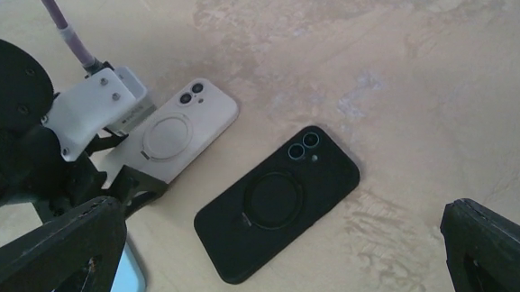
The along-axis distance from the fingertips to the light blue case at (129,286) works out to 0.131 m.
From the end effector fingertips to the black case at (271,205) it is 0.230 m.
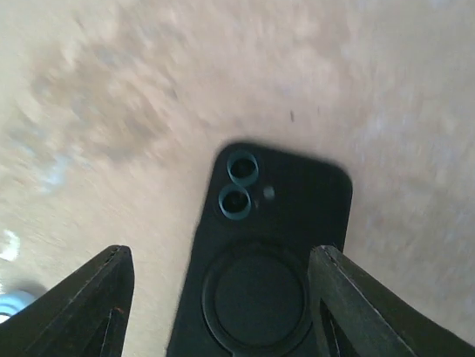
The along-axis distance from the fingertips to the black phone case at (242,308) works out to 0.043 m.
